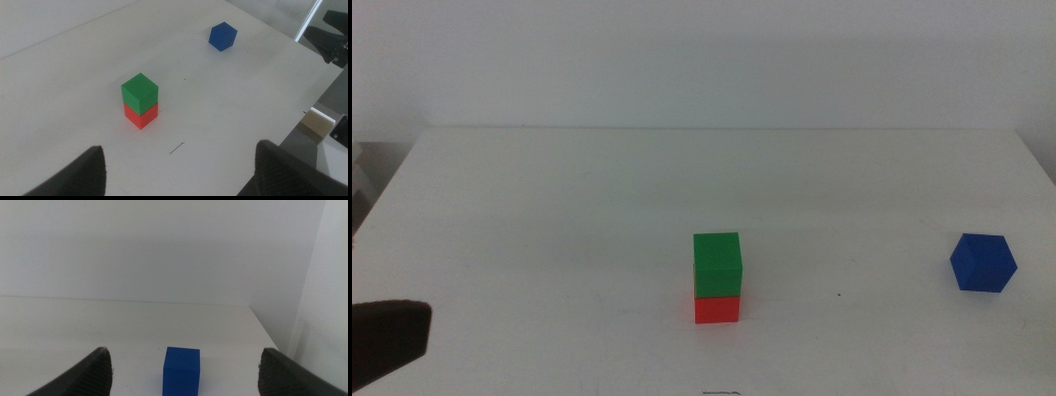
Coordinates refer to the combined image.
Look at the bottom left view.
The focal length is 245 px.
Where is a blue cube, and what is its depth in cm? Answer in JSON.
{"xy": [182, 370], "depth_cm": 32.4}
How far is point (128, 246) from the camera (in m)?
0.610
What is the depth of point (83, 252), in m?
0.618
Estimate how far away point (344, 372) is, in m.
0.485
